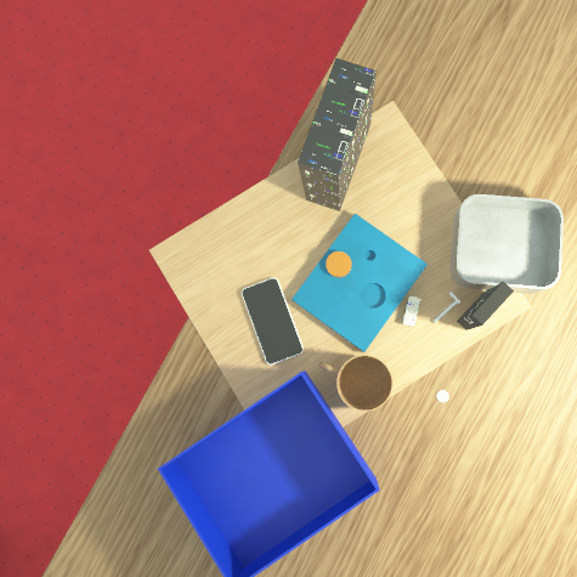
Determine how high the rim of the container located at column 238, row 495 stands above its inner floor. 10 cm
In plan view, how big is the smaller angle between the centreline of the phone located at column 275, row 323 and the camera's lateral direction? 70 deg
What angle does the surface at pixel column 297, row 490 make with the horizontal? 0 deg
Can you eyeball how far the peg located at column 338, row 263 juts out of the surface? 1 cm
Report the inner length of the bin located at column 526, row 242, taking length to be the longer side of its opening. 16 cm
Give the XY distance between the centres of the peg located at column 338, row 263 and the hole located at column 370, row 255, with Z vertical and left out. 6 cm
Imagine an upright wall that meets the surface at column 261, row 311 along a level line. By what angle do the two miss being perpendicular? 0 deg
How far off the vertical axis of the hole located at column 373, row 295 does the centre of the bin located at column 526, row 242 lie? 24 cm
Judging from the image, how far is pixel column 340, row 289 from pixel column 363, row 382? 16 cm
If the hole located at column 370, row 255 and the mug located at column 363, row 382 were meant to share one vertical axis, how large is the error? 22 cm
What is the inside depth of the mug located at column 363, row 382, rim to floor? 8 cm
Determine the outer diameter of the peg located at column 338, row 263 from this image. 4 cm
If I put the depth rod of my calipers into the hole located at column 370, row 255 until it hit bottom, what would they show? 1 cm
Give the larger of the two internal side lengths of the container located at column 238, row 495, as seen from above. 26 cm
